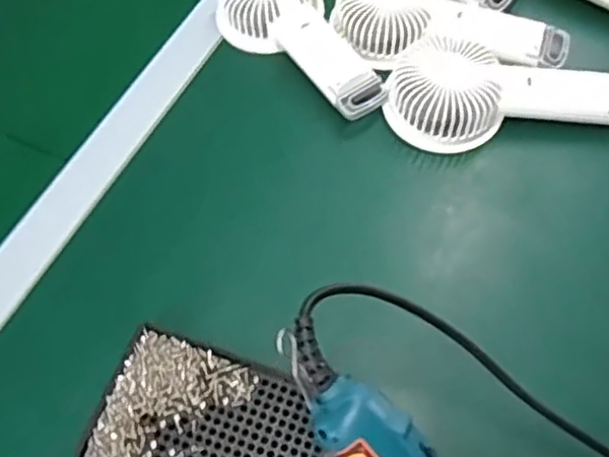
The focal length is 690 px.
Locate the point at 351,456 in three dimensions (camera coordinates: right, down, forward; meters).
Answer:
(0.021, 0.101, 0.321)

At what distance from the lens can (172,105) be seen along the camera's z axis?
55.0cm

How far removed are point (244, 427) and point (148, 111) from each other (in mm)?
262

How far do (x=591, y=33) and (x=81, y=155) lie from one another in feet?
1.36

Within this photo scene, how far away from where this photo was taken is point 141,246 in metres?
0.49

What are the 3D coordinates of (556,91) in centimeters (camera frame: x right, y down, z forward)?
(18.0, -9.9, 48.6)

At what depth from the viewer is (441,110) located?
1.583ft

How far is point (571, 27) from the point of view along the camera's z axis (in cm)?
54.6

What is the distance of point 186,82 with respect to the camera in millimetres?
557

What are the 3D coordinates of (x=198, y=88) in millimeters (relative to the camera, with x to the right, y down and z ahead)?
(-87, -115, 549)

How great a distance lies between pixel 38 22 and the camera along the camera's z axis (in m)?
0.90

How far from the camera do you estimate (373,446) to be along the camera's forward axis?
1.050 ft

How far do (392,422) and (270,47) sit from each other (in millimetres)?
329

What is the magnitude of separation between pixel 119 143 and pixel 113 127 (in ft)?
0.05

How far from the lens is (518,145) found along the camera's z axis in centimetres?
50.1

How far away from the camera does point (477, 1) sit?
53.9cm

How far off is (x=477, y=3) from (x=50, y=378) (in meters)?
0.42
